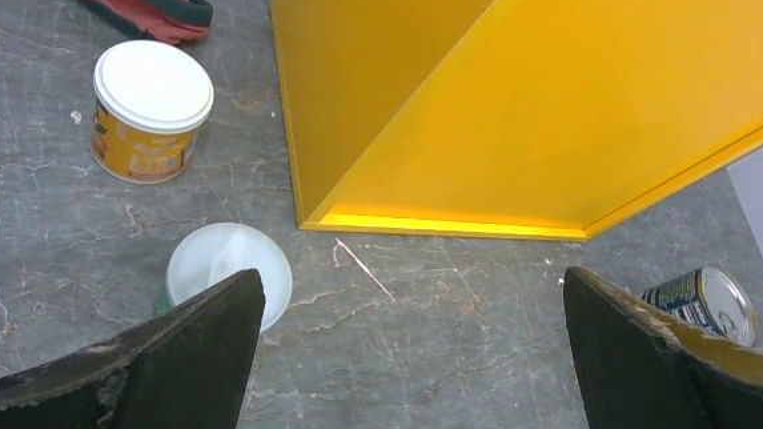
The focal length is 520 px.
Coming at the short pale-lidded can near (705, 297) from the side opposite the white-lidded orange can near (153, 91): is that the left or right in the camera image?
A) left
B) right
B
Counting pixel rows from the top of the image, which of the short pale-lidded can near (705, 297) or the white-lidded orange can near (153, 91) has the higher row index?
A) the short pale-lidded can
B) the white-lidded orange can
A
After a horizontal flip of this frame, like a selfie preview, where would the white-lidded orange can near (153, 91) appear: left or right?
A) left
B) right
B
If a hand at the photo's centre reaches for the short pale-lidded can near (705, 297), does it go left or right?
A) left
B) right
B
